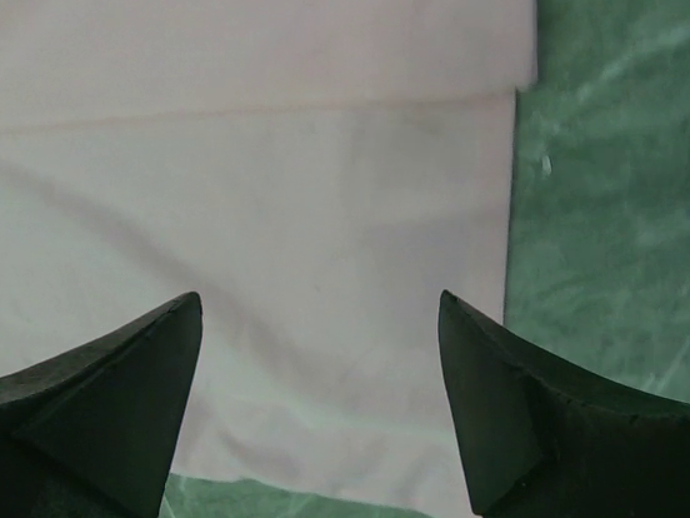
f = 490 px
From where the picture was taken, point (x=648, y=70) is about 19cm away.
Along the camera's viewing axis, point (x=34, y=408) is 7cm out.
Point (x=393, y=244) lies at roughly 24cm from the camera.
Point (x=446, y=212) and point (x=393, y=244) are 3cm apart.
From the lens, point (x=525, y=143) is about 21cm away.
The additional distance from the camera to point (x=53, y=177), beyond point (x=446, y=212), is 5cm.
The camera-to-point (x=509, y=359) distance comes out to 9cm.
